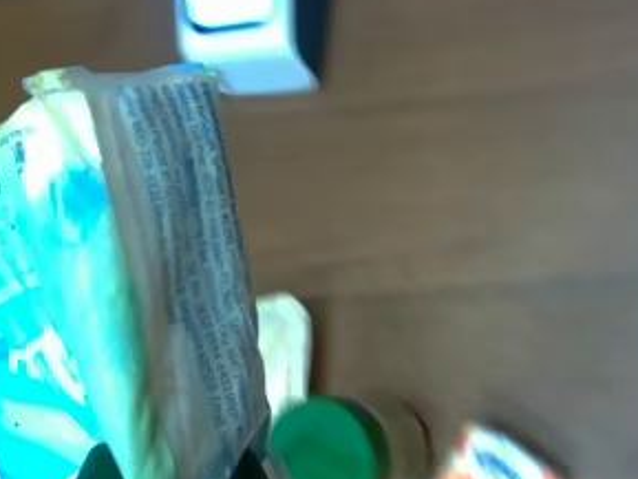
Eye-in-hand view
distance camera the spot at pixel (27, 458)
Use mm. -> 96 millimetres
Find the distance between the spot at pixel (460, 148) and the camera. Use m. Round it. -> 0.46 metres
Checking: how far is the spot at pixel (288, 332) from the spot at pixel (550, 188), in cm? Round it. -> 18 centimetres
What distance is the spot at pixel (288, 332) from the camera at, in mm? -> 465 millimetres
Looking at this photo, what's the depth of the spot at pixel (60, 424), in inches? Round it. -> 4 inches
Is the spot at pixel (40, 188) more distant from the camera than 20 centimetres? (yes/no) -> no
